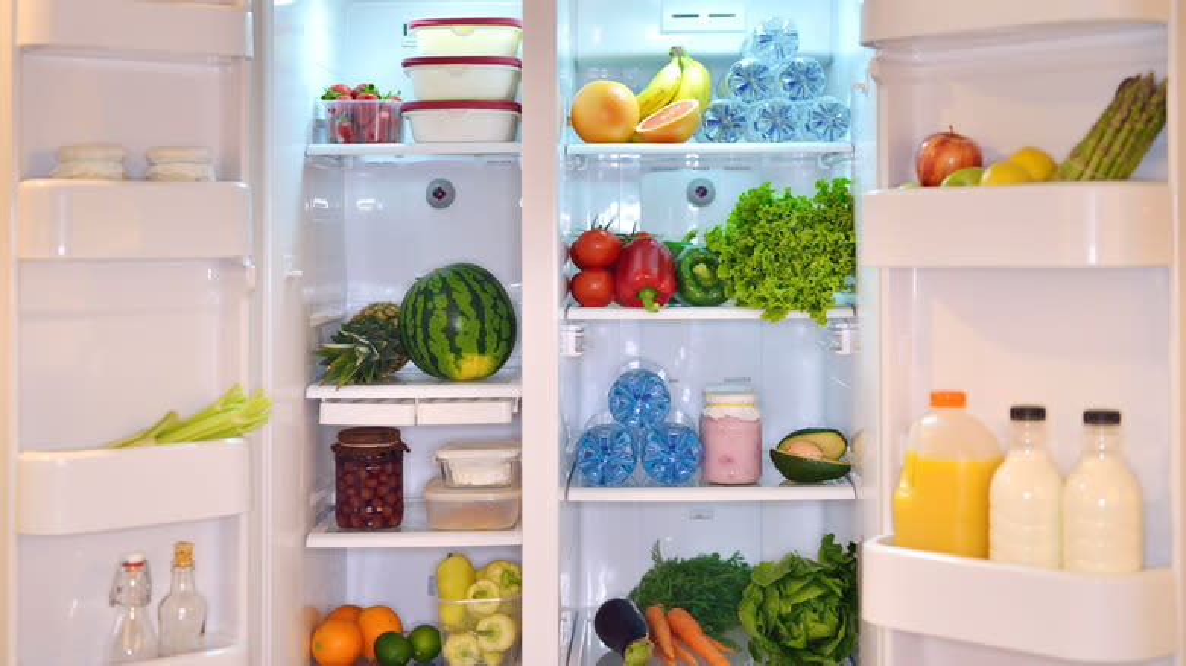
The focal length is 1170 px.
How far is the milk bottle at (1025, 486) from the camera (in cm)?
184.6
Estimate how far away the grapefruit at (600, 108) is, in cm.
269.1
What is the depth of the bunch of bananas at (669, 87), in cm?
281.1
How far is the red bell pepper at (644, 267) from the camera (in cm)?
268.0
